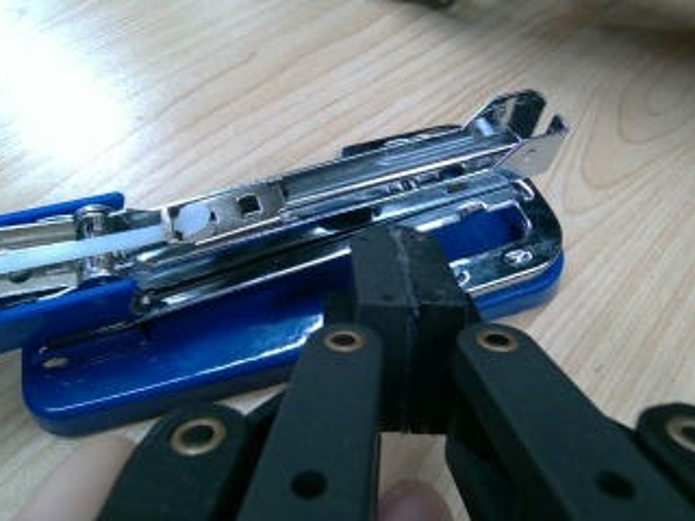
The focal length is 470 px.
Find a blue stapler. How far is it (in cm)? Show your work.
Position in the image: (155, 305)
Endpoints: (210, 195), (255, 387)
Size in the image = sqrt((255 - 210)**2 + (387 - 195)**2) = 197 px
True size ~ 4.4 cm
Depth = focal length * true size / size in the image = 470 * 4.4 / 197 = 10.5 cm
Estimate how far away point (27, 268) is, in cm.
9.0
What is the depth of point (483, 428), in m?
0.07
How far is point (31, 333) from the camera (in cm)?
8.9
